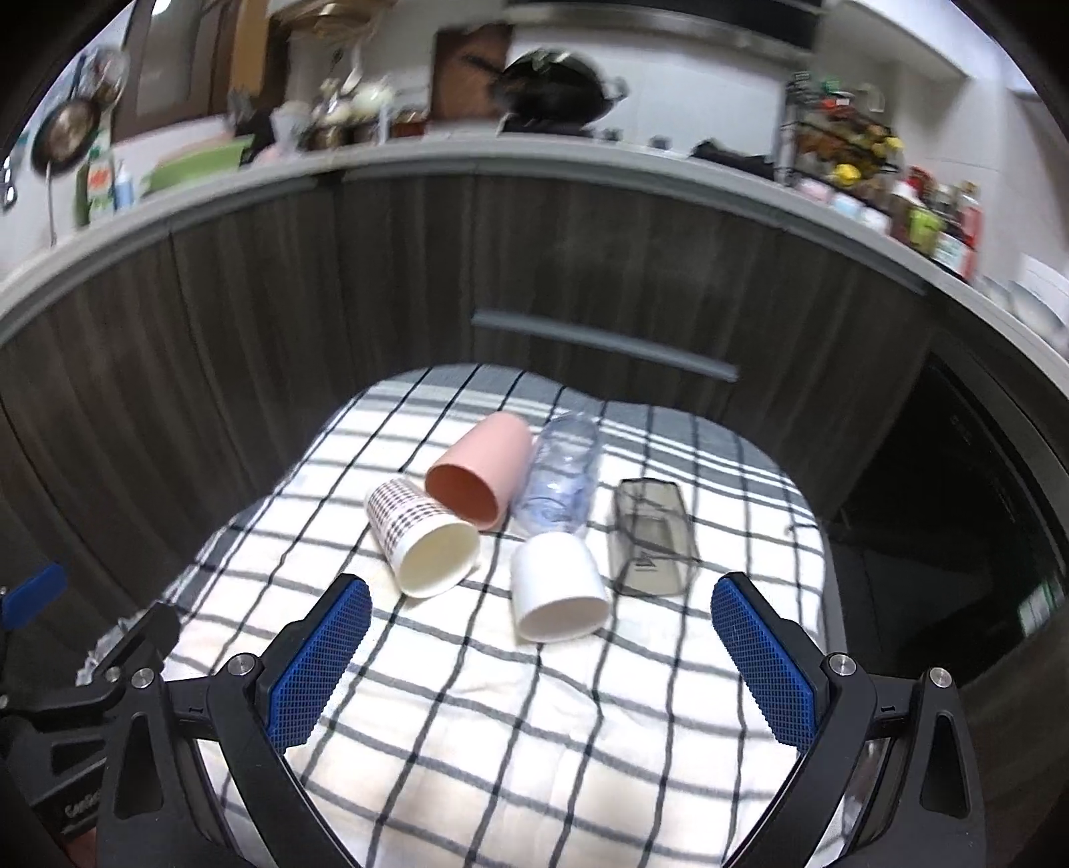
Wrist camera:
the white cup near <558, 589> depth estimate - 10.2 inches
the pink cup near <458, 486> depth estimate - 14.5 inches
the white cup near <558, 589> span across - 2.5 inches
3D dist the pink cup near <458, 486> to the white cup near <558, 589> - 6.0 inches
